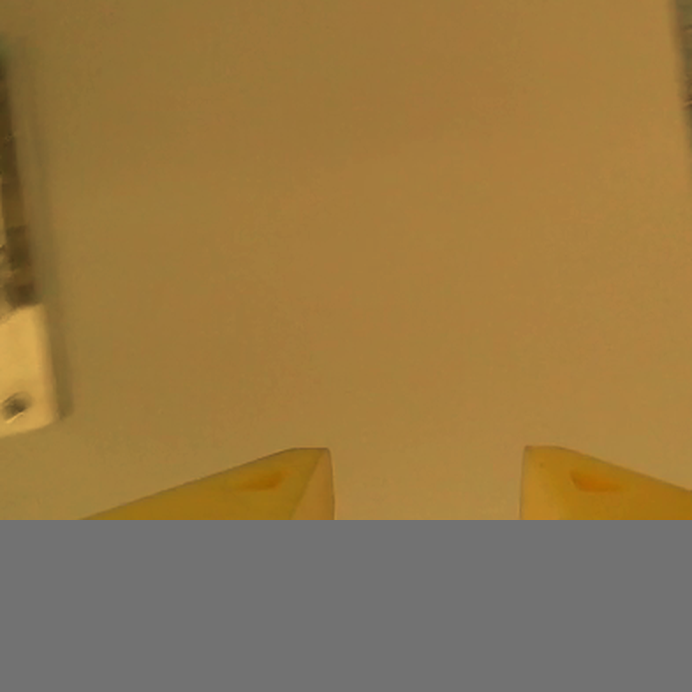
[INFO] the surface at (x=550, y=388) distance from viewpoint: 21.6 centimeters
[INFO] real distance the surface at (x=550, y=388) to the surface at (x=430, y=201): 7.1 centimeters
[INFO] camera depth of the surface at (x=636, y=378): 22.2 centimeters
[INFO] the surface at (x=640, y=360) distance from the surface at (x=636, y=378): 0.6 centimeters
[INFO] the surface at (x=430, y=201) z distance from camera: 20.7 centimeters
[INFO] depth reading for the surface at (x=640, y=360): 22.2 centimeters
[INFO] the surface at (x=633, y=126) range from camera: 21.9 centimeters
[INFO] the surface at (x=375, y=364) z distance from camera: 20.5 centimeters
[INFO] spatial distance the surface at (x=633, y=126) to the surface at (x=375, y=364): 11.5 centimeters
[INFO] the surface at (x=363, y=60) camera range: 20.2 centimeters
